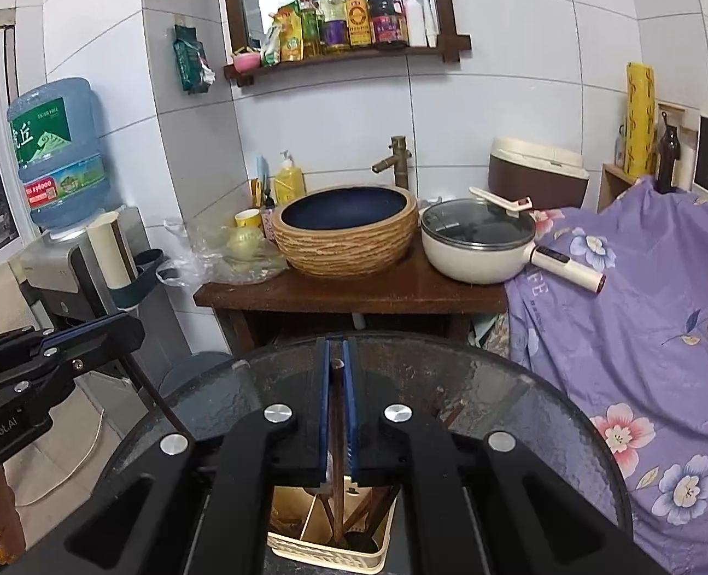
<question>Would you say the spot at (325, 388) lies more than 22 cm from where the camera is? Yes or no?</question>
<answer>No.</answer>
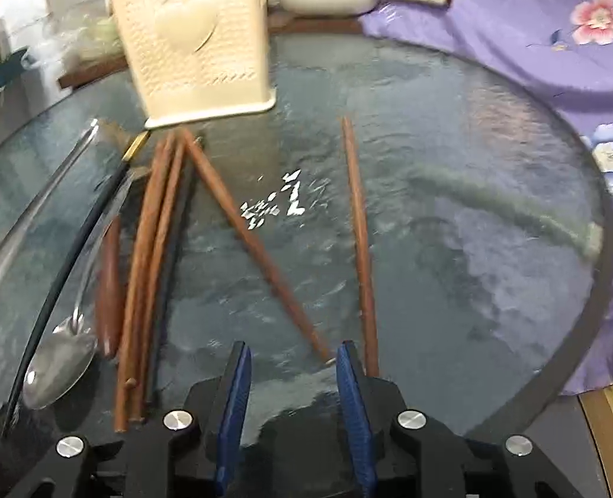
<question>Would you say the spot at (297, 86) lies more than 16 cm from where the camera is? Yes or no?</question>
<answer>Yes.</answer>
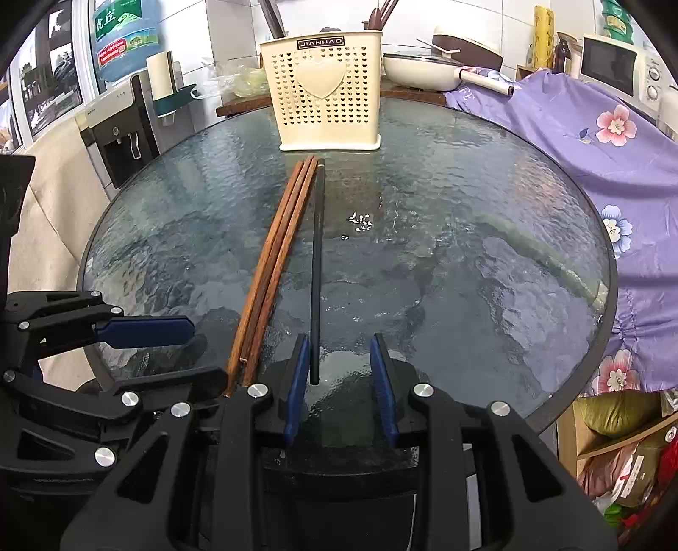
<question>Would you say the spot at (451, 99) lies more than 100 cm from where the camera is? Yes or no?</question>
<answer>No.</answer>
